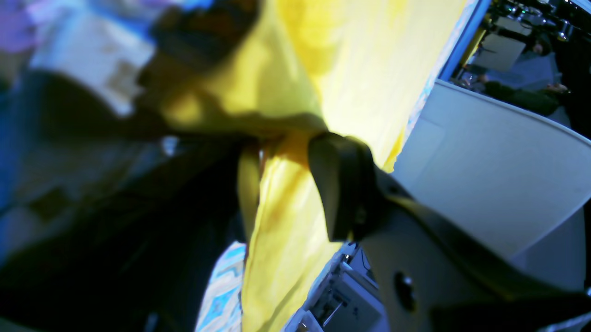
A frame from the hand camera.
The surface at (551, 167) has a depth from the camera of 0.549 meters.
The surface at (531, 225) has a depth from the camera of 0.639 meters.
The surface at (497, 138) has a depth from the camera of 0.591 meters.
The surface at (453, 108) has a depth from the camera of 0.622 meters.
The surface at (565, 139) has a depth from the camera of 0.511 meters.
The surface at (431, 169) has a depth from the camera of 0.734 meters.
